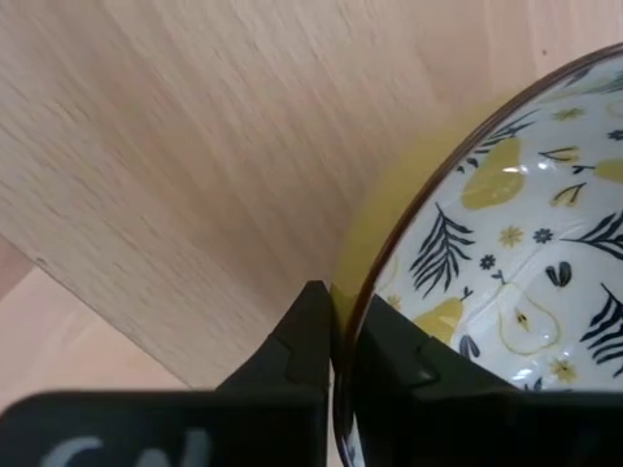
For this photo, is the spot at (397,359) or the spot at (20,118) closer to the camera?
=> the spot at (397,359)
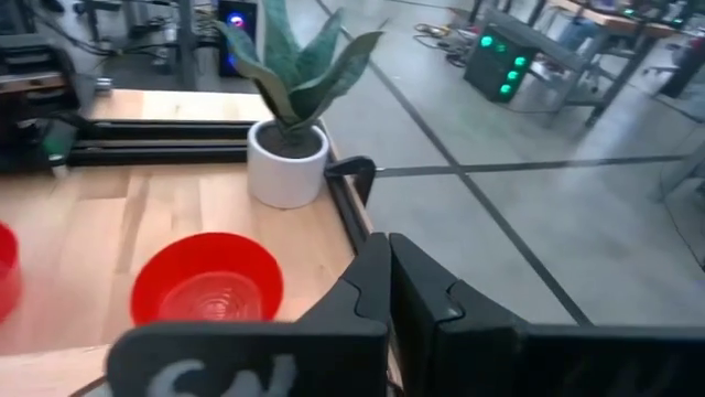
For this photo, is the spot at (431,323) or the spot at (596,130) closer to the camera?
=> the spot at (431,323)
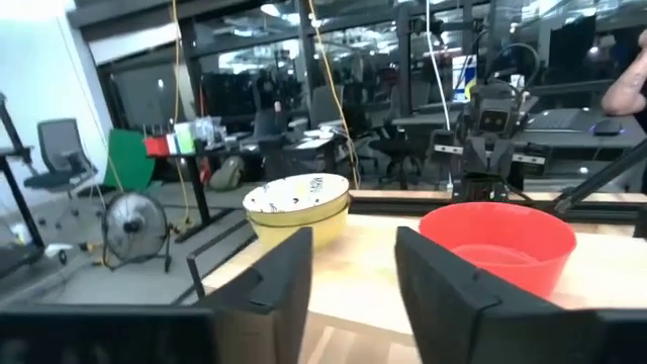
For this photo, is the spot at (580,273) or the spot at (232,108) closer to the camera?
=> the spot at (580,273)
